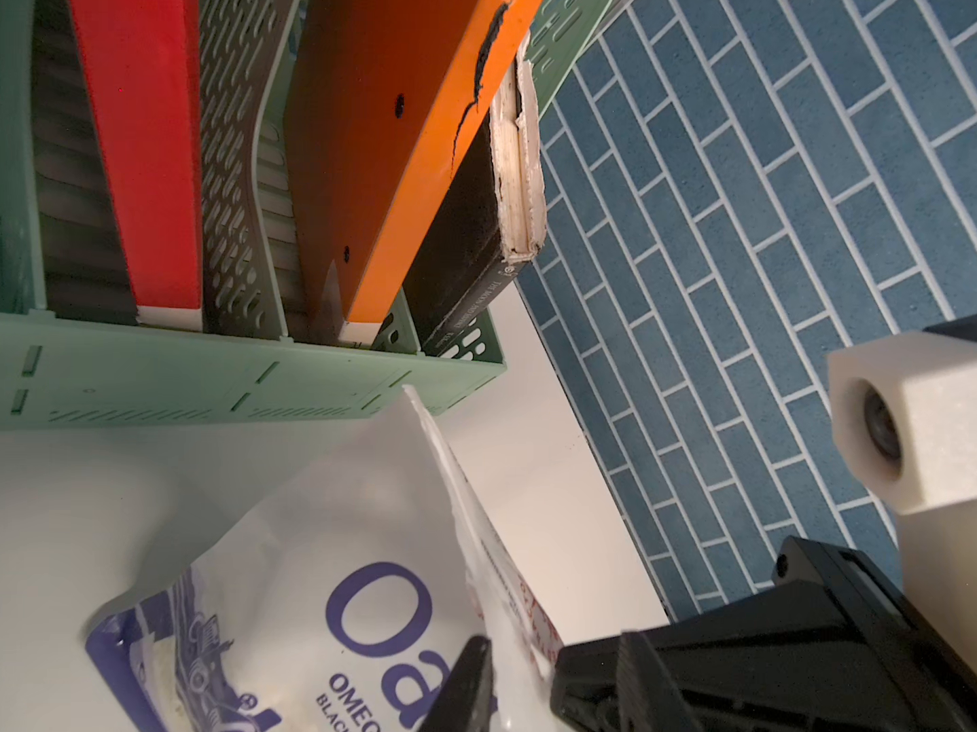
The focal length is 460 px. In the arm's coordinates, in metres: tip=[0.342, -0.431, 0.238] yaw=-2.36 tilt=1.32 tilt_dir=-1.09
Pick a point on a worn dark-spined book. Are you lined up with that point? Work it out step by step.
Worn dark-spined book: pixel (486, 235)
Spot straight below the gripper: (298, 699)
Gap right in the image: about -0.013 m, after correcting for the viewing angle (in raw pixels, the point is right of the landing spot)
Gap up in the image: about 0.156 m
Image right, in the arm's axes = (cos(yaw), sin(yaw)) = (cos(-2.36), sin(-2.36)) = (-0.710, -0.704)
Image up, in the arm's axes = (-sin(yaw), cos(yaw)) = (0.704, -0.710)
Move = gap right * image right + gap up * image up = -0.013 * (-0.710, -0.704) + 0.156 * (0.704, -0.710) = (0.119, -0.102) m
Goal = tip + move = (0.342, -0.431) + (0.119, -0.102) = (0.461, -0.533) m
Length of the move = sqrt(0.119^2 + (-0.102)^2) = 0.157 m
Lined up (within 0.02 m)? 0.157 >= 0.02, so no
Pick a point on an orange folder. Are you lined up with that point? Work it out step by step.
Orange folder: pixel (387, 170)
Spot straight below the gripper: (298, 699)
Gap right in the image: about -0.058 m, after correcting for the viewing angle (in raw pixels, the point is right of the landing spot)
Gap up in the image: about 0.157 m
Image right, in the arm's axes = (cos(yaw), sin(yaw)) = (cos(-2.36), sin(-2.36)) = (-0.710, -0.704)
Image up, in the arm's axes = (-sin(yaw), cos(yaw)) = (0.704, -0.710)
Move = gap right * image right + gap up * image up = -0.058 * (-0.710, -0.704) + 0.157 * (0.704, -0.710) = (0.152, -0.071) m
Goal = tip + move = (0.342, -0.431) + (0.152, -0.071) = (0.494, -0.502) m
Length of the move = sqrt(0.152^2 + (-0.071)^2) = 0.168 m
Lined up (within 0.02 m)? 0.168 >= 0.02, so no
